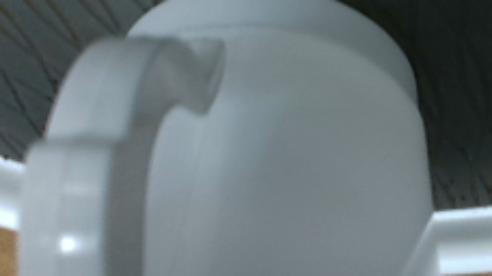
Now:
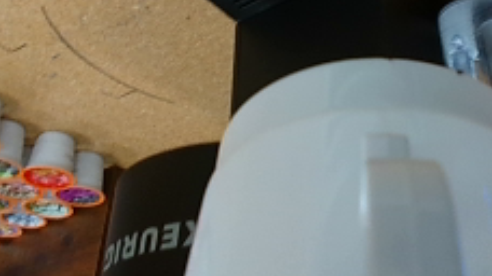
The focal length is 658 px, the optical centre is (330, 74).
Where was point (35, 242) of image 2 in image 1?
out of view
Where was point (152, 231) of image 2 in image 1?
out of view
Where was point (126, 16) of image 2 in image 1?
out of view
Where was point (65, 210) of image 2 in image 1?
out of view
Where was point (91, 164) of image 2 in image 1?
out of view
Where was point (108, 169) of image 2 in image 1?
out of view
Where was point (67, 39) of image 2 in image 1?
out of view
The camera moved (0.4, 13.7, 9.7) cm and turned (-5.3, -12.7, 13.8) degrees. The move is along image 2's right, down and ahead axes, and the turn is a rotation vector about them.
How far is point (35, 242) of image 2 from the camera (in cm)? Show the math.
Match in image 1: out of view, so can't triangulate
Estimated depth ≈ 75.5 cm
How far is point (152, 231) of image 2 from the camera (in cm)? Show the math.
Match in image 1: out of view, so can't triangulate
Estimated depth ≈ 25.6 cm
